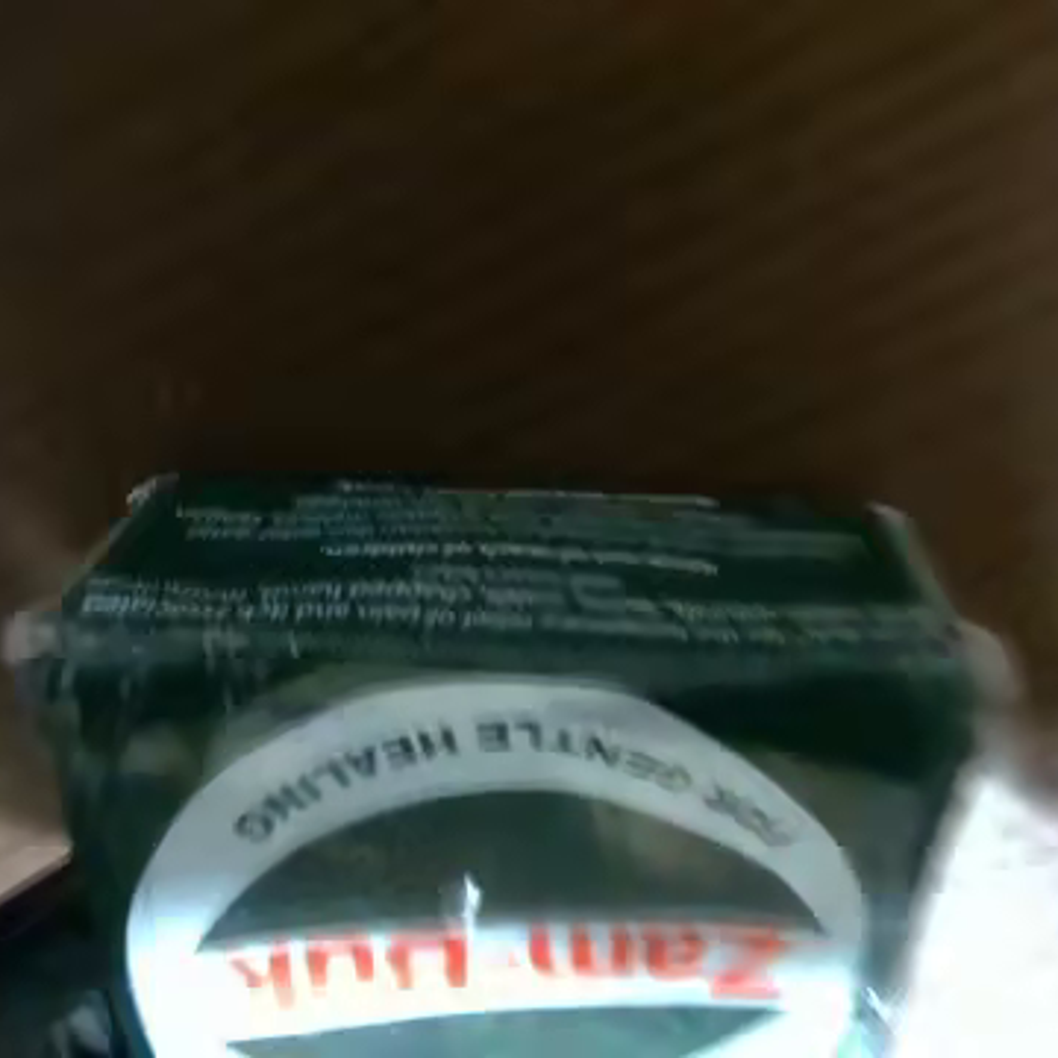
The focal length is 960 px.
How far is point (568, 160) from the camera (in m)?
0.072
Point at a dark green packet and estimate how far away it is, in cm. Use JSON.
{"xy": [512, 750], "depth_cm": 6.1}
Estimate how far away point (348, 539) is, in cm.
7.0
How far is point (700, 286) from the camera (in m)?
0.076
